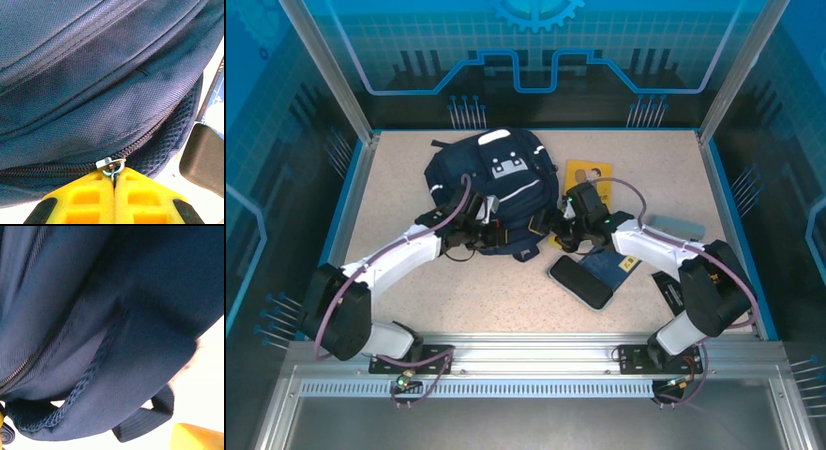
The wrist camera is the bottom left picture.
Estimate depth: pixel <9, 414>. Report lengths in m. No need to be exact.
About 0.15 metres.
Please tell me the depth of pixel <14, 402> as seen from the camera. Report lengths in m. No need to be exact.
About 0.15 metres.
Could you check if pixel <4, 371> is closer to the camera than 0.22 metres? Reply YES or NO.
YES.
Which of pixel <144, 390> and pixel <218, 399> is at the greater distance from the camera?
Pixel <218, 399>.
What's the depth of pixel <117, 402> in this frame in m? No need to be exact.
About 0.11 metres.
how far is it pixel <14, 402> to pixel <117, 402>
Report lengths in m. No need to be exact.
About 0.08 metres.
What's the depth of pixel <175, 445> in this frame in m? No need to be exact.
About 0.09 metres.
